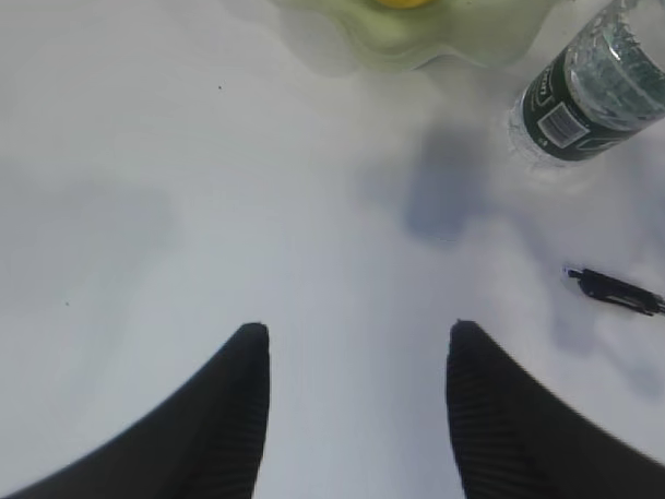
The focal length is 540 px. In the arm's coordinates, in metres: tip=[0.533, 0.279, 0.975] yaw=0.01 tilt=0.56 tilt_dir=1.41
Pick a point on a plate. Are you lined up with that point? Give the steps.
Plate: at (329, 35)
Where the gripper would land: (318, 335)
Offset right in the picture ≈ 0.004 m
Offset up in the picture ≈ 0.196 m
Picture right, in the arm's axes = (cos(yaw), sin(yaw)) = (cos(0.01), sin(0.01)) = (1.000, 0.010)
Picture up, in the arm's axes = (-sin(yaw), cos(yaw)) = (-0.010, 1.000)
Move = offset right · picture right + offset up · picture up = 0.004 · (1.000, 0.010) + 0.196 · (-0.010, 1.000) = (0.002, 0.196) m
Goal = tip + move = (0.533, 0.279) + (0.002, 0.196) = (0.535, 0.475) m
Distance to move = √(0.002² + 0.196²) = 0.196 m
Lined up (within 0.02 m)? 0.196 ≥ 0.02, so no
